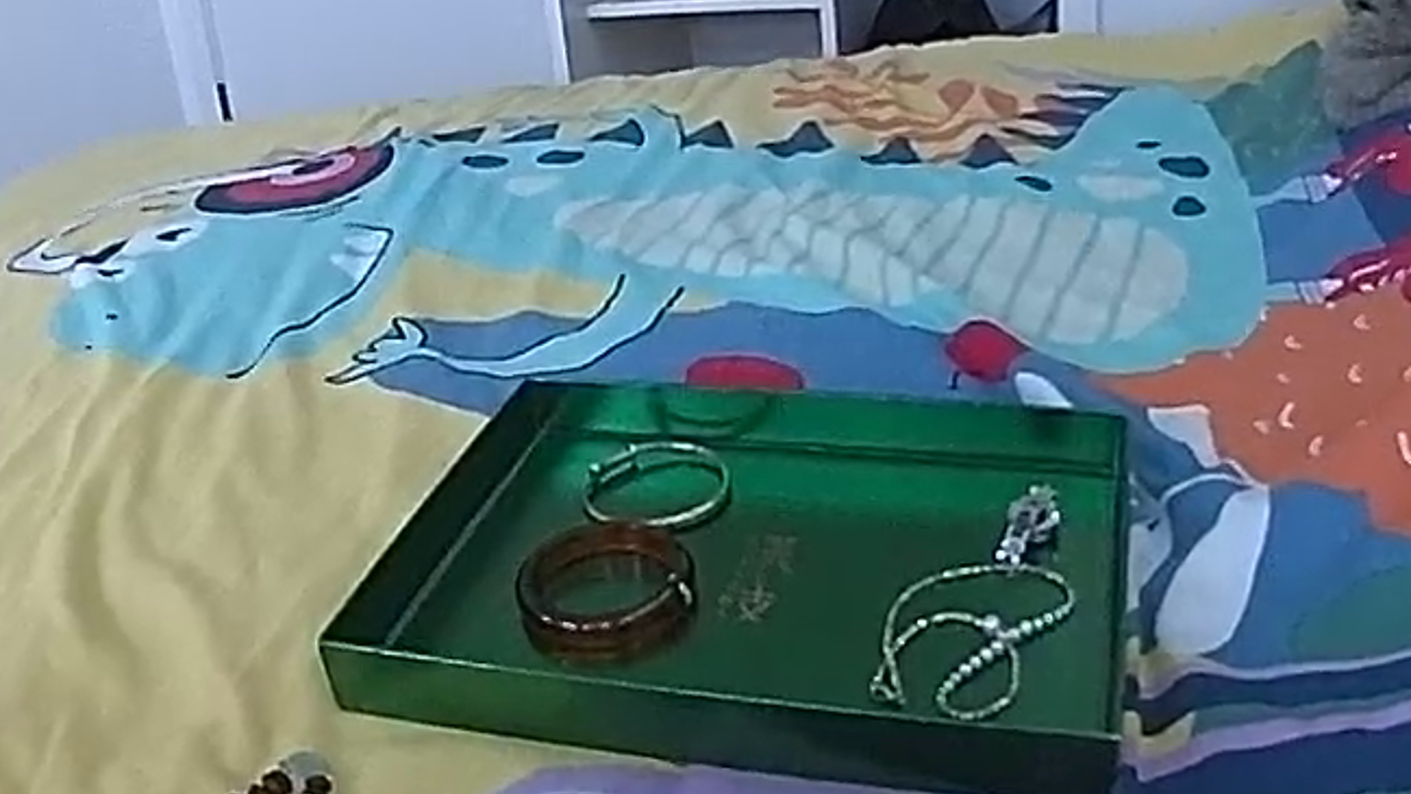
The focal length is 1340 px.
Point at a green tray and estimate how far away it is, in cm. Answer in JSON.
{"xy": [394, 671], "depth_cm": 49.4}
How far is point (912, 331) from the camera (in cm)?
72.6
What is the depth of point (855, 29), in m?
1.840
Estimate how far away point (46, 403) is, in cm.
79.2
